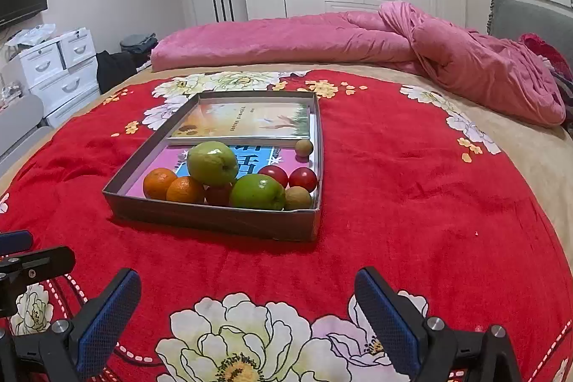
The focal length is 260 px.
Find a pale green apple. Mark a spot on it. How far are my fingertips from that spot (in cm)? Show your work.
Where the fingertips would meet: at (251, 265), depth ≈ 12.9 cm
Pale green apple: at (211, 162), depth ≈ 21.9 cm
Ahead = object depth - fingertip depth = 21.9 - 12.9 = 9.0 cm
Right of the fingertips ≈ -3.4 cm
Down from the fingertips ≈ -6.3 cm
Total distance = sqrt(ahead^2 + right^2 + down^2) = sqrt(9.0^2 + (-3.4)^2 + (-6.3)^2) = 11.5 cm
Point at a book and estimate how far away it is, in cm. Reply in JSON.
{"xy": [225, 122], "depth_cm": 39.5}
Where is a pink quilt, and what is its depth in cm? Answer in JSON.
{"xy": [356, 36], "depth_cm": 65.4}
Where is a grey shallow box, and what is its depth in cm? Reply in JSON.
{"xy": [298, 225], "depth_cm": 21.3}
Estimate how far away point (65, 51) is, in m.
1.065
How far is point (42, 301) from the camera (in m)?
0.188
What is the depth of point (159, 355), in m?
0.156
